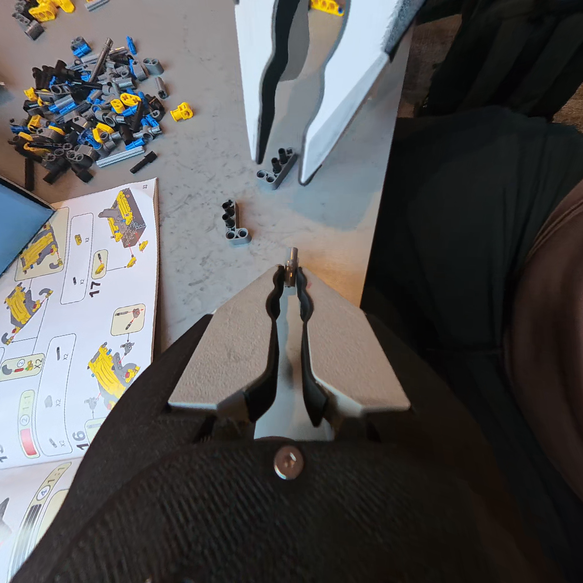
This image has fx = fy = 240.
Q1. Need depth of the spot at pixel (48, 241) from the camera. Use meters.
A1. About 0.184 m

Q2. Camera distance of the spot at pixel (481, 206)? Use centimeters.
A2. About 23.9 cm

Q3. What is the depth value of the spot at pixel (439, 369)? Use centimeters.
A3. About 25.1 cm

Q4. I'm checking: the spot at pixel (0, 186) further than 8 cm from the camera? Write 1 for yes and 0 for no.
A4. 1

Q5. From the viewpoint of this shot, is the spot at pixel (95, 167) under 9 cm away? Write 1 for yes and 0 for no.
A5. 0

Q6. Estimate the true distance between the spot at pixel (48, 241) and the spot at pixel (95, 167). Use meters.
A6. About 0.069 m

